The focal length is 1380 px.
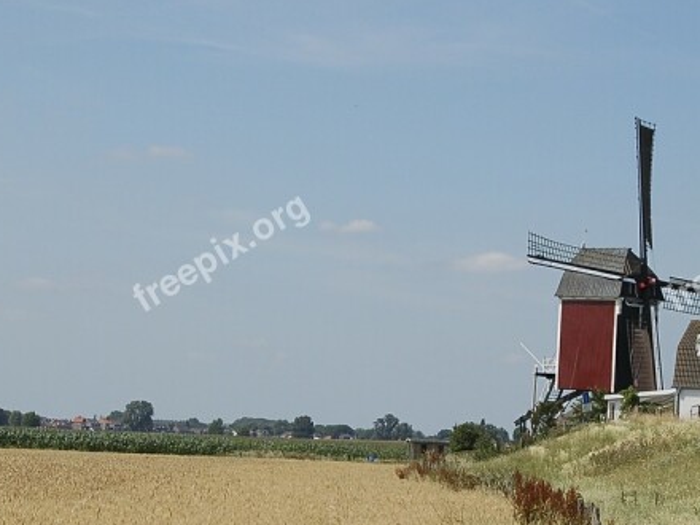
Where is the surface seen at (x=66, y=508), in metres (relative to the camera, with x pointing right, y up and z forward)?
(-5.13, -4.44, 24.64)

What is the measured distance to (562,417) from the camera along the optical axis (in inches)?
2587

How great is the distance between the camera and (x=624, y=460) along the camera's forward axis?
43.5 meters

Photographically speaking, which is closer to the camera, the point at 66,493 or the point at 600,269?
the point at 66,493

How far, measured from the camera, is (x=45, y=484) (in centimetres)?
3627

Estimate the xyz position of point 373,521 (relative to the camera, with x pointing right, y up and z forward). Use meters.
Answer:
(0.37, -4.19, 22.37)

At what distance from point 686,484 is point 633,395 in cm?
3180

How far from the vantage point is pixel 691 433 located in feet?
144

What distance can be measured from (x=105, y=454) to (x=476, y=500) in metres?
47.6

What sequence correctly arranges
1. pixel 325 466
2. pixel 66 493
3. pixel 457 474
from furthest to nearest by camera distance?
pixel 325 466
pixel 457 474
pixel 66 493

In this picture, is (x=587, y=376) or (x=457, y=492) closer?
(x=457, y=492)

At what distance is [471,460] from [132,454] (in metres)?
23.2

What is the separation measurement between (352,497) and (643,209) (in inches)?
1622

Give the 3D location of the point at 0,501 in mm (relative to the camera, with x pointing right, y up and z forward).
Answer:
(-6896, -4731, 26859)

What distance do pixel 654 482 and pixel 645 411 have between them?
2732cm

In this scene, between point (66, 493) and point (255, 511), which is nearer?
point (255, 511)

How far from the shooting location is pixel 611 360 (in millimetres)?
66223

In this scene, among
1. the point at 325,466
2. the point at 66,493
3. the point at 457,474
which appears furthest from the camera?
the point at 325,466

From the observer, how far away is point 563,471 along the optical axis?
46332mm

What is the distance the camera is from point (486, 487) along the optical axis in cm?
3529

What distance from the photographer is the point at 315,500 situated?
97.3ft

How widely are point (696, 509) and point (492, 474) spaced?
56.2 feet

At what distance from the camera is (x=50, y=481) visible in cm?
3830
